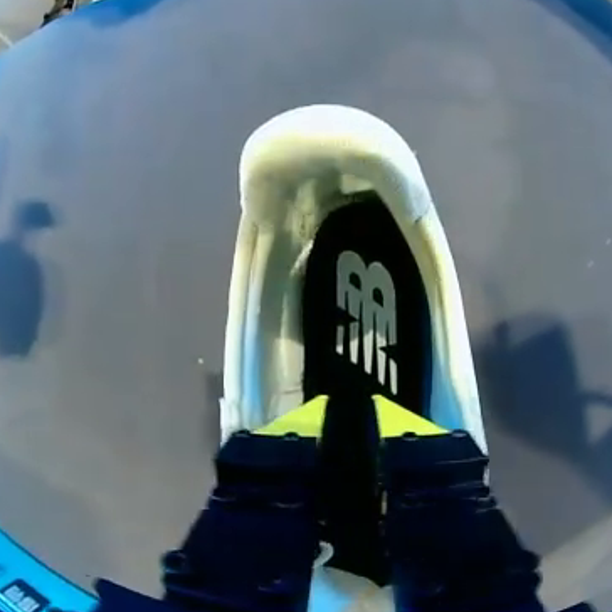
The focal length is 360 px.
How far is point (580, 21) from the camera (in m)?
0.217
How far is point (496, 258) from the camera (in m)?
0.191
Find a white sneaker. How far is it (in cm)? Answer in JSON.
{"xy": [345, 286], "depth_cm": 12.7}
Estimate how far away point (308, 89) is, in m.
0.209
